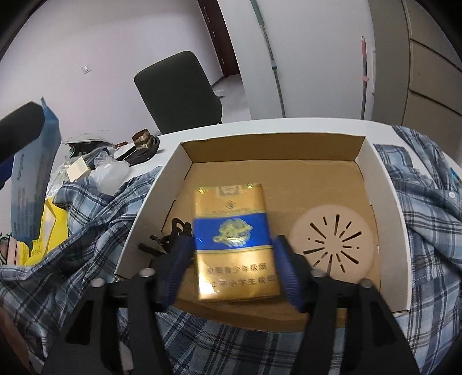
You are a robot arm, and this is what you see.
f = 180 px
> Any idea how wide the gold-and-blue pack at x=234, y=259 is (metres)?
0.050 metres
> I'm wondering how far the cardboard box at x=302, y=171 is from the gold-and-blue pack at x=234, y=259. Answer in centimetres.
13.7 centimetres
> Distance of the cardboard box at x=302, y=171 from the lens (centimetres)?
19.4 centimetres
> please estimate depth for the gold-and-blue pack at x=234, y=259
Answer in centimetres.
10.7 centimetres
